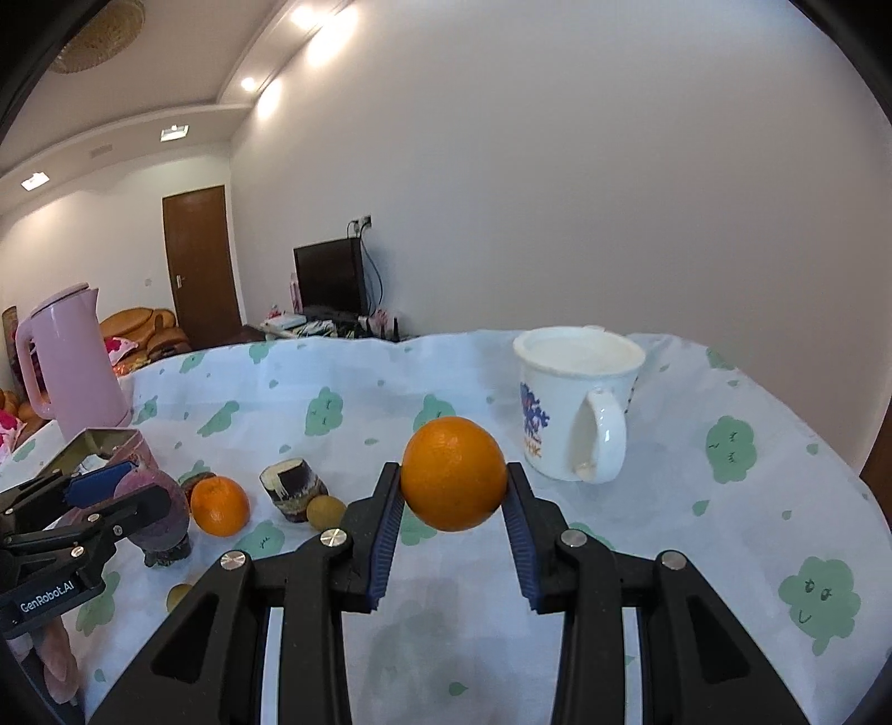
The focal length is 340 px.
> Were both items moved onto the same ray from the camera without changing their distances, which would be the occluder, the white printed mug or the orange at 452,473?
the orange
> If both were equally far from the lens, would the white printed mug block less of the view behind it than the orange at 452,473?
no
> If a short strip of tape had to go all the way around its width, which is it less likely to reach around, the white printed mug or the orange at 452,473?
the white printed mug
